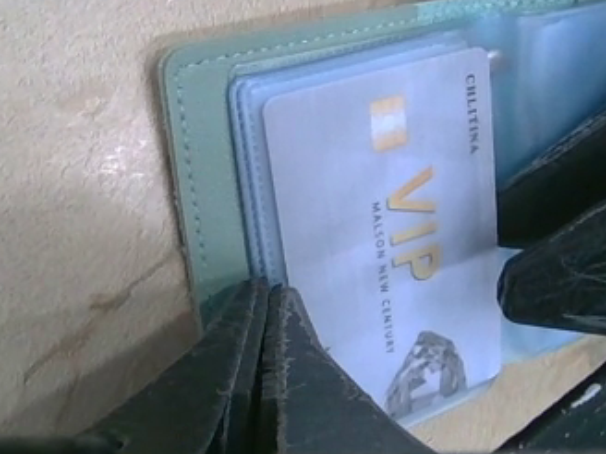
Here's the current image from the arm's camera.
1. If I'm looking through this camera, how far away is pixel (72,323)?
Options: 3.9 cm | 7.3 cm | 25.6 cm | 13.7 cm
13.7 cm
2. If I'm looking through this camera, how far away is pixel (157,54)?
Options: 7.1 cm | 13.0 cm
13.0 cm
3. If I'm looking through this camera, how far away is pixel (557,366)?
Options: 22.5 cm | 32.3 cm
22.5 cm
4. If I'm looking through this camera, how far away is pixel (575,131)?
Options: 34.8 cm | 16.5 cm
16.5 cm
5. If I'm looking through this camera, how far away is pixel (41,191)?
Options: 12.6 cm | 17.9 cm
12.6 cm
